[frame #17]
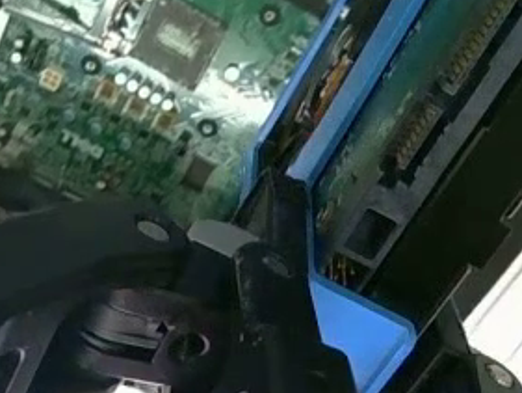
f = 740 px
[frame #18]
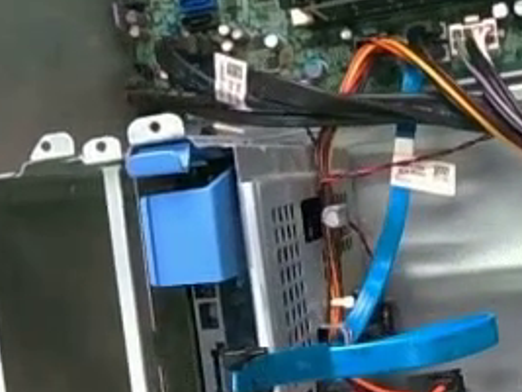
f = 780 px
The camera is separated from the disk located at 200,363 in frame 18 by 226 mm.
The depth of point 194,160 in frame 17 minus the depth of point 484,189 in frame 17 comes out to 340 mm.
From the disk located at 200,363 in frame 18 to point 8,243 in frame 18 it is 89 mm.
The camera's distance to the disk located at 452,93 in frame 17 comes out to 117 mm.
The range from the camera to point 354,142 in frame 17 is 143 mm.
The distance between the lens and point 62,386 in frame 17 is 101 mm.
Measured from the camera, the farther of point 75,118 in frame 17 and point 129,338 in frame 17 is point 75,118 in frame 17.
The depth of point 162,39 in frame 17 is 429 mm.
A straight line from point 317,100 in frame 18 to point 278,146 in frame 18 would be 27 mm long.
